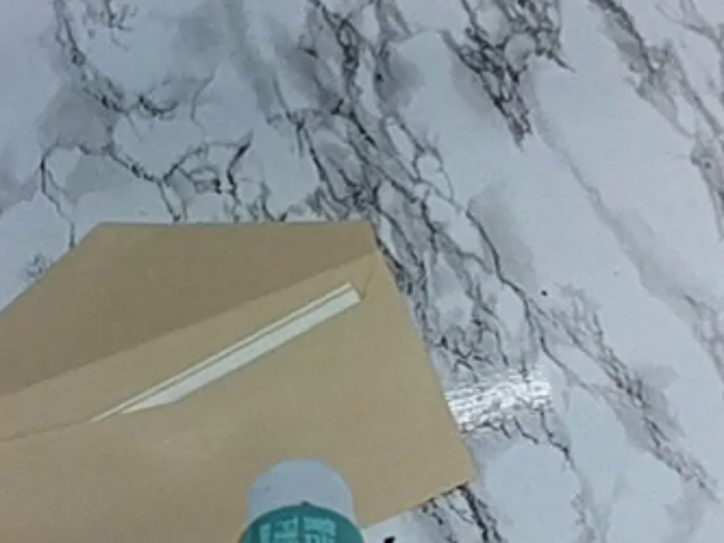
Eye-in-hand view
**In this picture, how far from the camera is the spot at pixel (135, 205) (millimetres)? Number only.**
334

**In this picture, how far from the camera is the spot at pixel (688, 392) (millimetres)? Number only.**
345

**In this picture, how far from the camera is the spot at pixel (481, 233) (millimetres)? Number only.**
351

